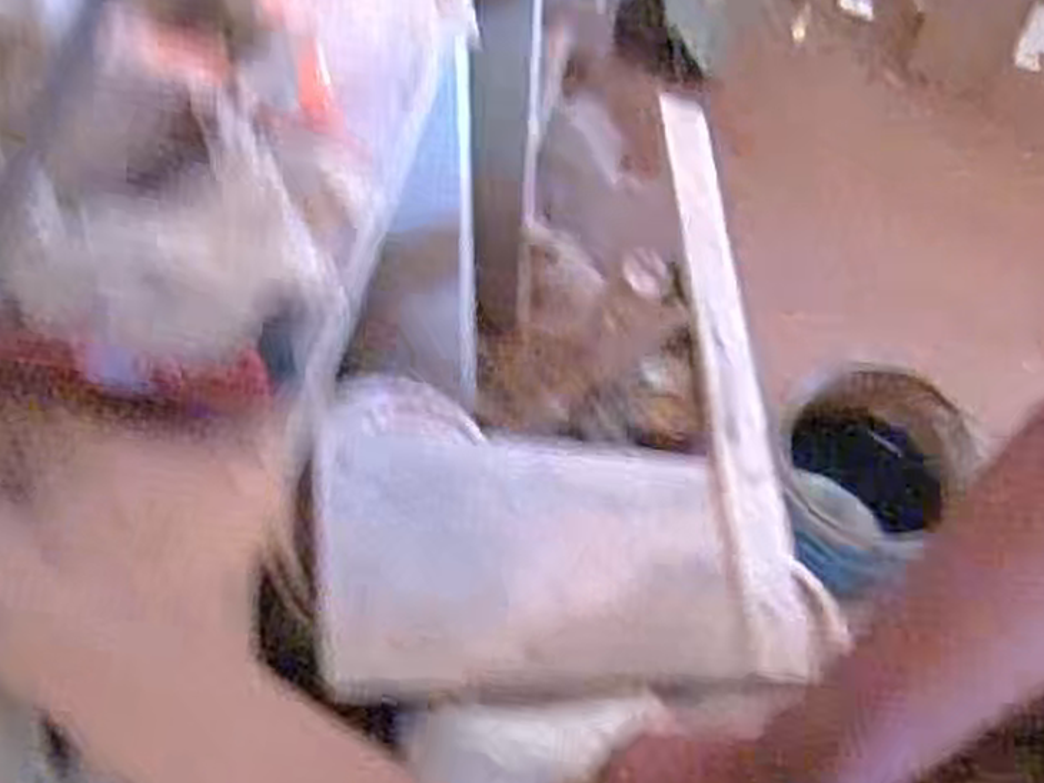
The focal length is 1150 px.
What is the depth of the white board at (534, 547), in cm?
78.2
